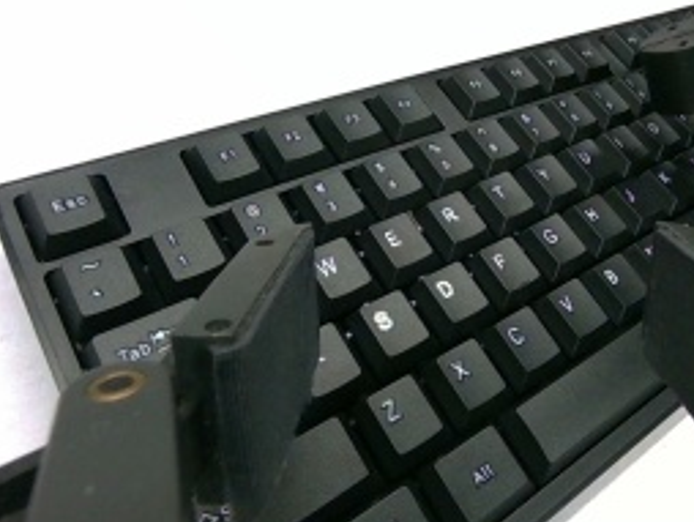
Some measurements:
To grasp the key at pixel column 474, row 482, the gripper must open about 2.0 centimetres.
distance from the keyboard at pixel column 482, row 176 to the key at pixel column 474, row 482 is roughly 8.9 centimetres
The distance from the camera to the key at pixel column 474, row 482 is 12.6 centimetres.
From where the picture was taken, the keyboard at pixel column 482, row 176 is about 18.1 centimetres away.
